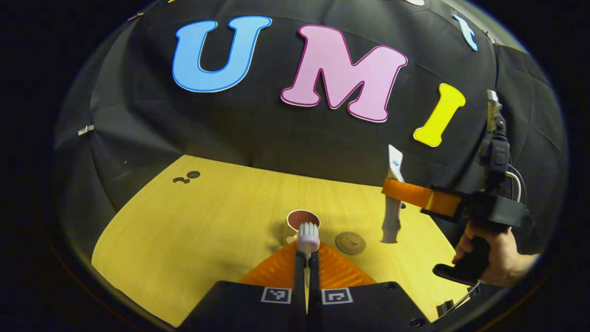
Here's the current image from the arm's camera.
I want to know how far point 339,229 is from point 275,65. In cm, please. 58.4cm
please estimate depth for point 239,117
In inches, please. 21.5in
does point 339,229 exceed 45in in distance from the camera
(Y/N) N
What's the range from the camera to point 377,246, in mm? 414mm
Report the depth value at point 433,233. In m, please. 0.453m
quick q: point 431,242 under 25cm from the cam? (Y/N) N
